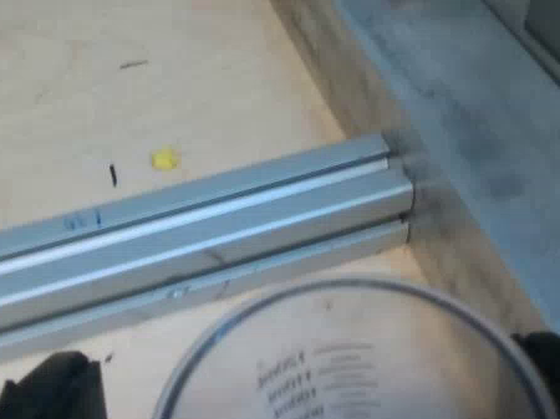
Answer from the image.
The spot at (50, 9) or the yellow crumb seen at (164, 158): which one is farther away from the camera?
the spot at (50, 9)

Where along the depth axis is the grey ledge seen at (458, 132), counting from the camera?
22.7 cm

the aluminium rail seen at (146, 250) or the spot at (366, 129) nearer to camera
the aluminium rail seen at (146, 250)

How far from the spot at (49, 307) is the aluminium rail seen at (146, 250)?
3.4 cm

